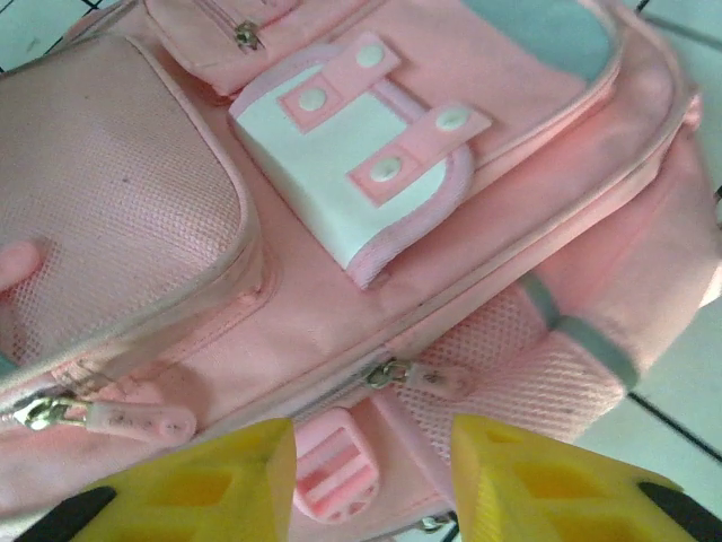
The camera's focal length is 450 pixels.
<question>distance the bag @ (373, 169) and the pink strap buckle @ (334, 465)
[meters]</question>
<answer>0.114 meters</answer>
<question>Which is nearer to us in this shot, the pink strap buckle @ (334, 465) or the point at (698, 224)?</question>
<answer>The pink strap buckle @ (334, 465)</answer>
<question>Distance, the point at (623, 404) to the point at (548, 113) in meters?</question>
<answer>0.140 meters</answer>
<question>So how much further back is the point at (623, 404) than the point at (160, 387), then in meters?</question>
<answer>0.048 meters</answer>
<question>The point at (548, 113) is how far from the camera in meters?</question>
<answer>0.182 meters</answer>
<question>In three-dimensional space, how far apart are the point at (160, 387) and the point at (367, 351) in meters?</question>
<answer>0.077 meters</answer>
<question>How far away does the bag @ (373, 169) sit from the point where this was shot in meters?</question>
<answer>0.180 meters</answer>
